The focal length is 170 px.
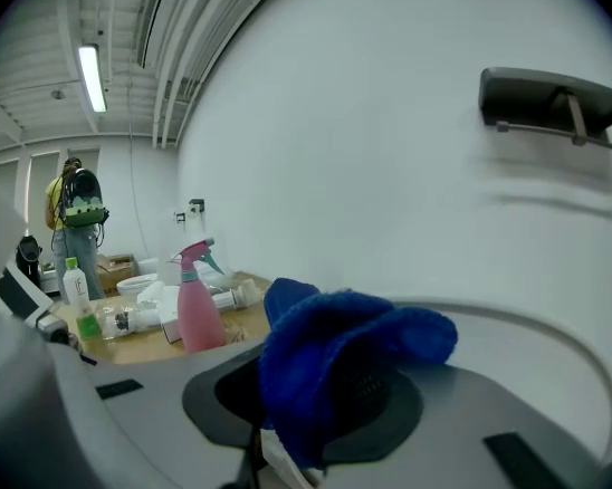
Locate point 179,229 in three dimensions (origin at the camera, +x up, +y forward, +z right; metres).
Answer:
(0.254, 2.244, -1.932)

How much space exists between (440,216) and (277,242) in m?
0.481

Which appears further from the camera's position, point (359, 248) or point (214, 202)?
point (214, 202)

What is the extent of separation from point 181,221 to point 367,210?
2622 mm

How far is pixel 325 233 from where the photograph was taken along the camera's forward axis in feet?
1.450

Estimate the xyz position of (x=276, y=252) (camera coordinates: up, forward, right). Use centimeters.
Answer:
(-3.0, 59.9, -10.6)

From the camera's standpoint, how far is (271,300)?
0.105m

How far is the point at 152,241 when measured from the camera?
2558mm

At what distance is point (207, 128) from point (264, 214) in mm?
1289

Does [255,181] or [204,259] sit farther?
[255,181]

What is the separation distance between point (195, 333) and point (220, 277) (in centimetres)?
32.3

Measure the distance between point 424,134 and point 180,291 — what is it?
1.785 ft

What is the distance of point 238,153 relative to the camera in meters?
0.787

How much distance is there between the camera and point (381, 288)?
0.341 metres

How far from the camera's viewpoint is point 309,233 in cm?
48.1

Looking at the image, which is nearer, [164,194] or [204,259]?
[204,259]

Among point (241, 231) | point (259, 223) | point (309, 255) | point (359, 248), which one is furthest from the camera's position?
point (241, 231)

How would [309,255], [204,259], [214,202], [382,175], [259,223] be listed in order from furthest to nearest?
1. [214,202]
2. [259,223]
3. [309,255]
4. [382,175]
5. [204,259]

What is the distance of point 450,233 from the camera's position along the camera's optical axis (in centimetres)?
24.5

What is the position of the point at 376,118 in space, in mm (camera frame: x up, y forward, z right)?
(285, 319, 157)

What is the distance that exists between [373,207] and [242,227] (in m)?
0.614

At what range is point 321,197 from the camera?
44.5 centimetres

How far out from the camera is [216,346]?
268 millimetres
